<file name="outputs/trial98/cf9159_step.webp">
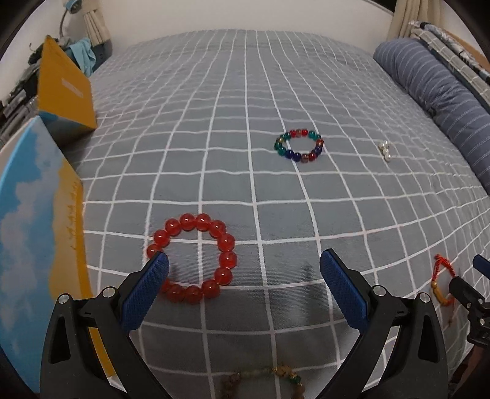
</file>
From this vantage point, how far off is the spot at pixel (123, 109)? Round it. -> The depth is 0.30 meters.
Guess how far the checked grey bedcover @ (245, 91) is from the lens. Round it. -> Somewhere near 0.31 meters.
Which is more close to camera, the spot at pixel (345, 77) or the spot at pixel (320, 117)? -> the spot at pixel (320, 117)
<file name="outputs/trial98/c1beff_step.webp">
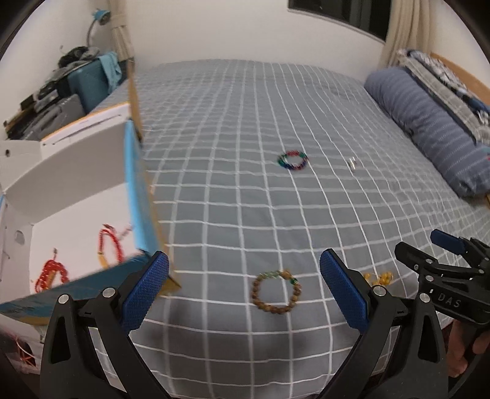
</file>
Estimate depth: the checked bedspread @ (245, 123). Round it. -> Looks like 0.47 meters.
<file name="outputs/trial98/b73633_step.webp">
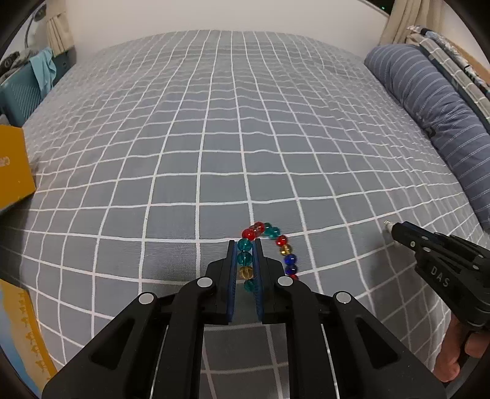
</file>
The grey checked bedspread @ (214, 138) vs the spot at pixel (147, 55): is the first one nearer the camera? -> Yes
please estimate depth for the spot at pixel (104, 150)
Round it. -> Somewhere near 0.21 meters.
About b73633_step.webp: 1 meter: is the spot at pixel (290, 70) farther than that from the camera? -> No
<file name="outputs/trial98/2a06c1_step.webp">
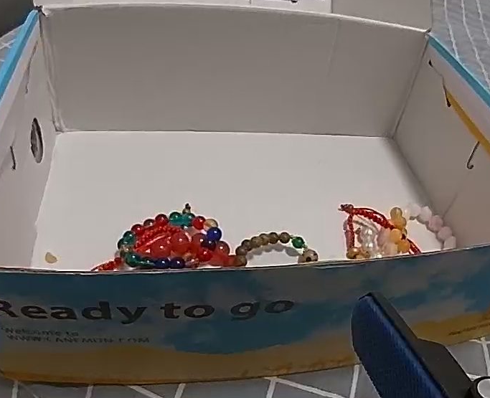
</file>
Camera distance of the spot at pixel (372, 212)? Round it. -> That's 0.34 meters.
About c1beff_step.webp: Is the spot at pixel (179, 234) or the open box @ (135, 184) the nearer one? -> I'd say the open box @ (135, 184).
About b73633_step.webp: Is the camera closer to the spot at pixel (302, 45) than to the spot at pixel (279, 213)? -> No
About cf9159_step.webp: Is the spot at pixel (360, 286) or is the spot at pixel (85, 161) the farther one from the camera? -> I think the spot at pixel (85, 161).
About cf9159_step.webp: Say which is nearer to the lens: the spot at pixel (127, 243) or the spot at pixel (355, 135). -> The spot at pixel (127, 243) is nearer the lens.
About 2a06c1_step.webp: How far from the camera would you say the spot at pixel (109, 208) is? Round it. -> The depth is 0.31 meters.
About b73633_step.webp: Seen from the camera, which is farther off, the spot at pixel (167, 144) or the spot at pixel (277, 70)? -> My answer is the spot at pixel (277, 70).
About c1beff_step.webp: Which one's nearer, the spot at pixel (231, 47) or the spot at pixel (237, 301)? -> The spot at pixel (237, 301) is closer.
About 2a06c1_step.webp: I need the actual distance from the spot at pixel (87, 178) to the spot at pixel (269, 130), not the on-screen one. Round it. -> Roughly 0.17 meters.
